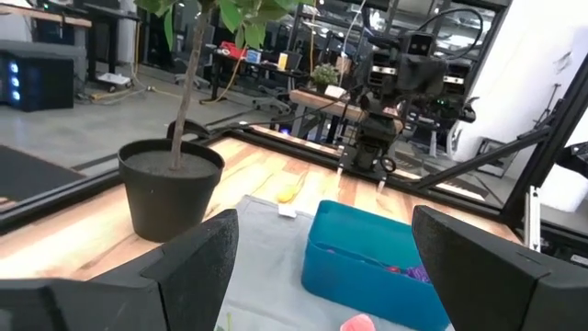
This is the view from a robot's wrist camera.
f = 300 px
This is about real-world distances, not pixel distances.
distance from point [402, 39] to point [93, 138]	2.7 metres
point [16, 168] vs point [109, 229] depth delta	1.4 metres
shallower of point [293, 25] and point [93, 138]	point [93, 138]
range point [293, 25] to point [16, 168]	3.2 metres
point [402, 39] range from camera	0.6 metres
point [269, 114] distance to camera	3.8 metres
depth reading for point [517, 18]	3.3 metres
